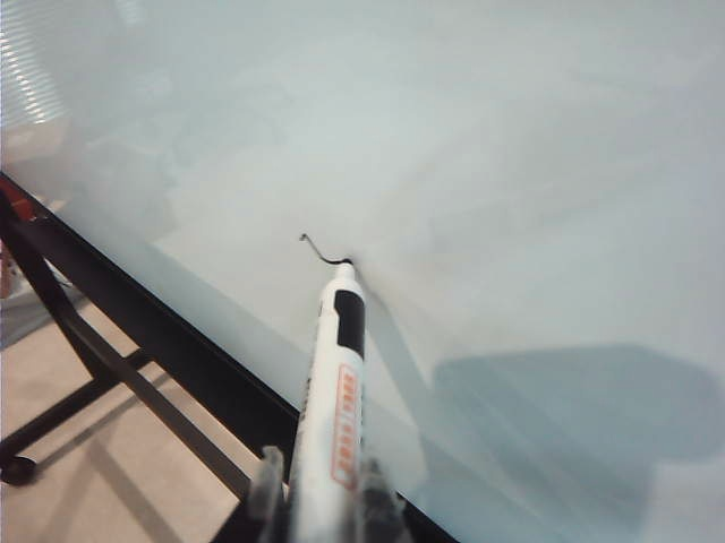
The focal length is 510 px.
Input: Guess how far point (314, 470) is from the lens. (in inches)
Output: 3.8in
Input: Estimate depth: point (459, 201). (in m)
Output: 0.154m
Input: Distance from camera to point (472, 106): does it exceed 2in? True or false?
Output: true
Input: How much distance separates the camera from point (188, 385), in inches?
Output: 14.9in
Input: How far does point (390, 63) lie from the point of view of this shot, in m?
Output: 0.147m
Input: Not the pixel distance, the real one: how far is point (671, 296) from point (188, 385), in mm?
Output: 336mm
